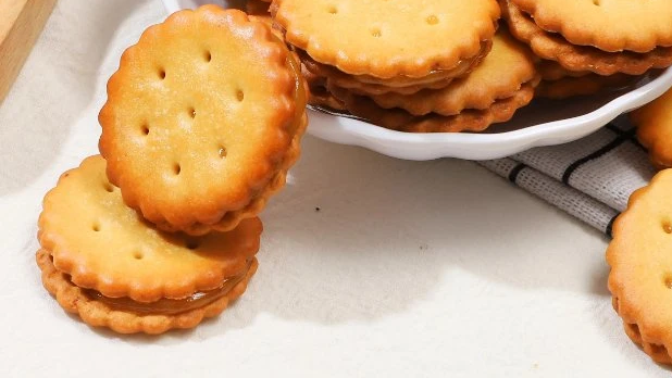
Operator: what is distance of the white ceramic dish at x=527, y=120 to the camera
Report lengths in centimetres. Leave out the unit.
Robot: 41.7
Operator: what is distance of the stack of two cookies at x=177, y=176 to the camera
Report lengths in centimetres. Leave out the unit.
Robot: 38.7
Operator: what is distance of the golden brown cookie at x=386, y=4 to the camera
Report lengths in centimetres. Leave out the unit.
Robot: 39.7
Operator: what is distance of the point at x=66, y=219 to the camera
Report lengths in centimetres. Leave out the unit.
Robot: 40.3
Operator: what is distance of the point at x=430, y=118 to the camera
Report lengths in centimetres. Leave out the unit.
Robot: 39.5
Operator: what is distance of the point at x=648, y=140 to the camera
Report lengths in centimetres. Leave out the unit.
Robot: 42.5
